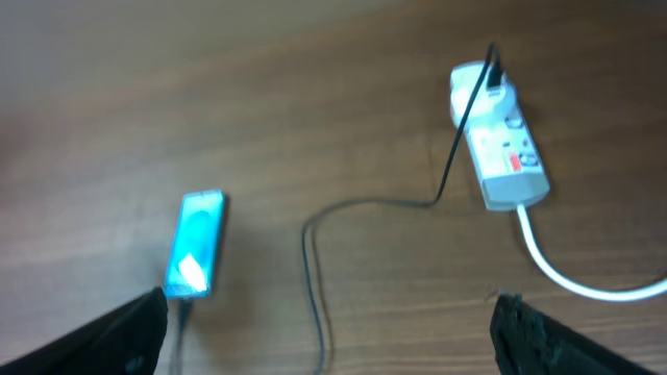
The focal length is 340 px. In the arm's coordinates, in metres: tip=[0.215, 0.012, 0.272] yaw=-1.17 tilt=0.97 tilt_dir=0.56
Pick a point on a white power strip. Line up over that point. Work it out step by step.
White power strip: at (501, 145)
Going straight down, the gripper lands at: (396, 361)
Error right in the picture ≈ 0.142 m
Error up in the picture ≈ 0.220 m
Picture right, in the arm's axes = (cos(yaw), sin(yaw)) = (cos(-1.17), sin(-1.17)) = (0.390, -0.921)
Picture up, in the arm's axes = (-sin(yaw), cos(yaw)) = (0.921, 0.390)
Move = error right × picture right + error up × picture up = 0.142 × (0.390, -0.921) + 0.220 × (0.921, 0.390) = (0.258, -0.045) m
New position = tip + move = (0.215, 0.012) + (0.258, -0.045) = (0.473, -0.033) m
Distance to move = √(0.258² + (-0.045)²) = 0.262 m
Already lined up (within 0.02 m)? 0.262 ≥ 0.02, so no
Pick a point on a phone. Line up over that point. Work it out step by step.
Phone: at (191, 269)
Going straight down, the gripper lands at: (396, 361)
Error right in the picture ≈ -0.252 m
Error up in the picture ≈ 0.107 m
Picture right, in the arm's axes = (cos(yaw), sin(yaw)) = (cos(-1.17), sin(-1.17)) = (0.390, -0.921)
Picture up, in the arm's axes = (-sin(yaw), cos(yaw)) = (0.921, 0.390)
Move = error right × picture right + error up × picture up = -0.252 × (0.390, -0.921) + 0.107 × (0.921, 0.390) = (0.000, 0.274) m
New position = tip + move = (0.215, 0.012) + (0.000, 0.274) = (0.215, 0.286) m
Distance to move = √(0.000² + 0.274²) = 0.274 m
Already lined up (within 0.02 m)? 0.274 ≥ 0.02, so no
